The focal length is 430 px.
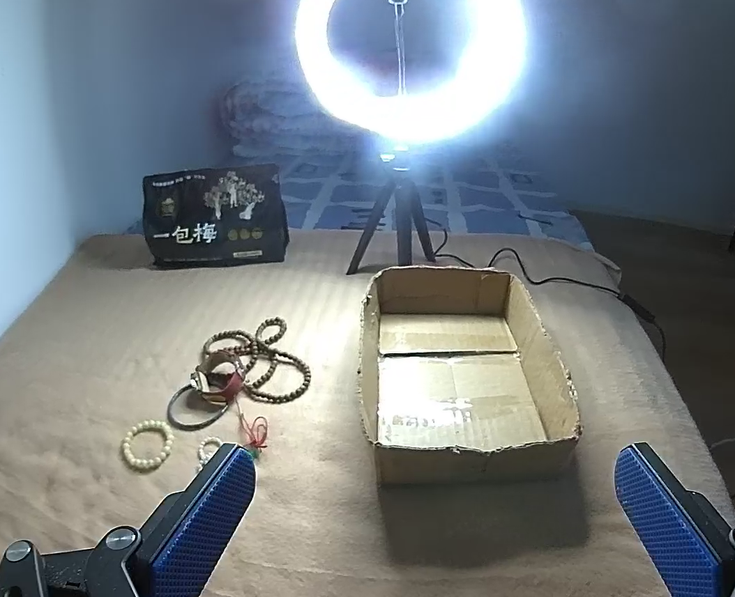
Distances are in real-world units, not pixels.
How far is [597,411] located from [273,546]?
13.03 inches

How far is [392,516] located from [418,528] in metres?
0.022

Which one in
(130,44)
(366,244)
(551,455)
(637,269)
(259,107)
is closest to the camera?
(551,455)

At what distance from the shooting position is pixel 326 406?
407 mm

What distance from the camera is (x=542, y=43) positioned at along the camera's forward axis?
54.27 inches

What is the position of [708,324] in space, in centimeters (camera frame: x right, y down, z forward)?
(103.4, 6.9, 100.6)

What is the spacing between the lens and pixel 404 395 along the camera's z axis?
16.11 inches

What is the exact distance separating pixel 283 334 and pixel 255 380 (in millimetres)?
80

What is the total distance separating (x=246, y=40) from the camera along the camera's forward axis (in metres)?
1.284

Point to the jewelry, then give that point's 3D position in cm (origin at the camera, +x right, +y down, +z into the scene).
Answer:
(234,374), at (-13.6, 7.4, 41.5)

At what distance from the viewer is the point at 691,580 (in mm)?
51

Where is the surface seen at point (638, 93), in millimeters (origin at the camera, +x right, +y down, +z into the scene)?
(1084, -886, 1377)

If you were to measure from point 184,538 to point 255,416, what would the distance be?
0.342 metres

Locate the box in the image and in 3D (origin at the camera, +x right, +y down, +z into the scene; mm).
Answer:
(464,374), at (99, 78, 429)

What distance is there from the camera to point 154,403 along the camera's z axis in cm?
41.3

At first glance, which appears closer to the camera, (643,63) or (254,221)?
(254,221)

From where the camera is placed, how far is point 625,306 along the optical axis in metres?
0.539

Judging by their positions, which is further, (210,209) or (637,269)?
(637,269)

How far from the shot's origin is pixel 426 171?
3.605ft
